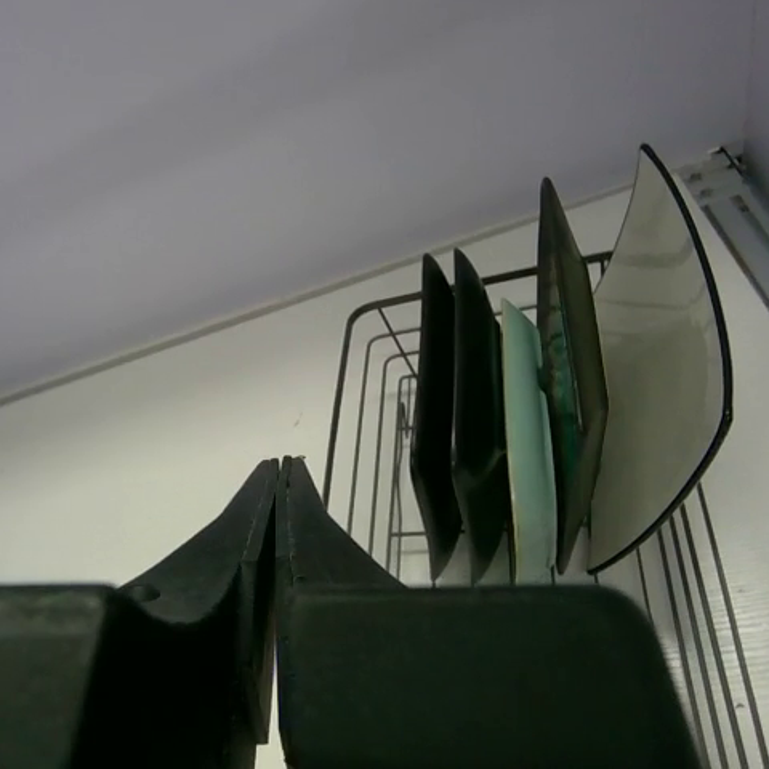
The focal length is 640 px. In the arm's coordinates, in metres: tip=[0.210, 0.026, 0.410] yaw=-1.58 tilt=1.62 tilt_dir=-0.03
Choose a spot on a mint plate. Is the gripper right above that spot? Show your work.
Mint plate: at (521, 439)
Spot straight below the gripper: below the image
Offset right in the image ≈ 0.045 m
Offset up in the image ≈ 0.138 m
Image right, in the arm's axes = (cos(yaw), sin(yaw)) = (cos(-1.58), sin(-1.58)) = (-0.009, -1.000)
Image up, in the arm's axes = (-sin(yaw), cos(yaw)) = (1.000, -0.009)
Move = offset right × image right + offset up × image up = 0.045 × (-0.009, -1.000) + 0.138 × (1.000, -0.009) = (0.138, -0.046) m
Goal = tip + move = (0.210, 0.026) + (0.138, -0.046) = (0.348, -0.020) m
Distance to move = √(0.138² + (-0.046)²) = 0.145 m
Lined up (within 0.02 m)? 0.145 ≥ 0.02, so no
